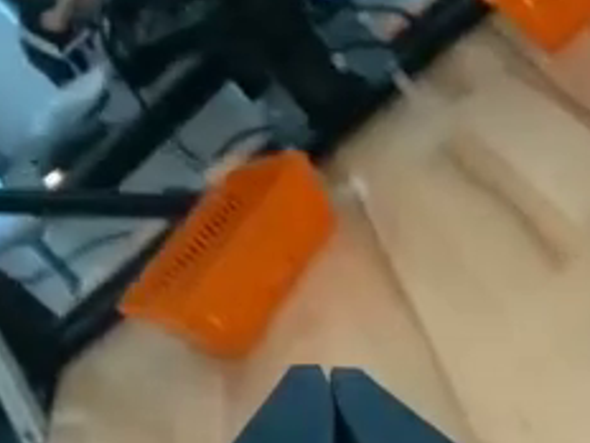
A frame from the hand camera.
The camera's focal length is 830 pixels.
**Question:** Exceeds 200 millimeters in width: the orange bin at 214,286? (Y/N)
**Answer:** N.

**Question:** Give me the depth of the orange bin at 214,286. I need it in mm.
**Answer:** About 545 millimeters.

